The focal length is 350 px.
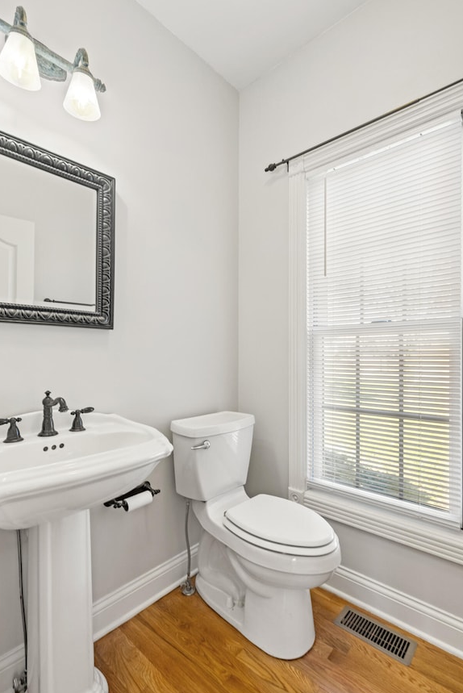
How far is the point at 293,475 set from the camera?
1.82m

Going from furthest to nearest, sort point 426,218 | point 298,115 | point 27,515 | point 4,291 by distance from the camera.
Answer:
point 298,115 → point 426,218 → point 4,291 → point 27,515

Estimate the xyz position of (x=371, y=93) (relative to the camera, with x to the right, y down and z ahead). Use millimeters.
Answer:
(614, -1109, 1574)

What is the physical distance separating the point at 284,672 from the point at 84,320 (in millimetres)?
1451

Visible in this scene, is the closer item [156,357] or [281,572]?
[281,572]

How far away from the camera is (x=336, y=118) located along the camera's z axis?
1.68 meters

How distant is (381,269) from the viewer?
1.58m

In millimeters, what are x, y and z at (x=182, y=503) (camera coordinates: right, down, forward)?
(-245, 781, 1763)

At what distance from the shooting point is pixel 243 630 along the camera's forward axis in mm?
1400

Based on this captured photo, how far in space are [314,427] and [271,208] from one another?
3.88ft

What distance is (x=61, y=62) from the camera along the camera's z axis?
1176 mm

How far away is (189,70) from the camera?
181 centimetres

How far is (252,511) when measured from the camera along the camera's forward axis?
1.47 metres

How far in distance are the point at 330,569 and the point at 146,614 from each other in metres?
0.85

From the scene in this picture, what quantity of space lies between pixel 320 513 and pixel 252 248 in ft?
4.69

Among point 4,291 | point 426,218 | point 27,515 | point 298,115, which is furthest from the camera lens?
point 298,115

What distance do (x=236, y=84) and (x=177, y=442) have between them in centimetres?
203

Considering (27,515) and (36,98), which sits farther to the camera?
(36,98)

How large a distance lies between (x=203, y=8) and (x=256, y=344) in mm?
1596

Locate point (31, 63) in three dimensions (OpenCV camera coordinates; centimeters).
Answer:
(-60, -86, 106)

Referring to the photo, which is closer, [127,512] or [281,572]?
[281,572]

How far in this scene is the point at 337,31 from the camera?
5.53ft

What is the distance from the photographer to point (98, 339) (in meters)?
1.42
